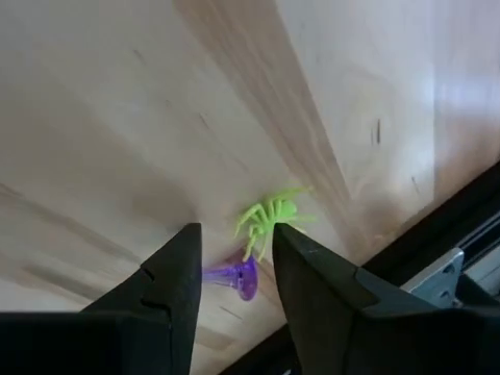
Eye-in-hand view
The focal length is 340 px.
[request] What's the lateral misalignment of the yellow-green spider relative to the jaws? (Unit: centimeters)
[reply] right: 1.0 centimeters
[request] How far forward is the yellow-green spider, measured from the fingertips along where the gripper points? (Unit: centimeters)
[reply] 1.4 centimeters
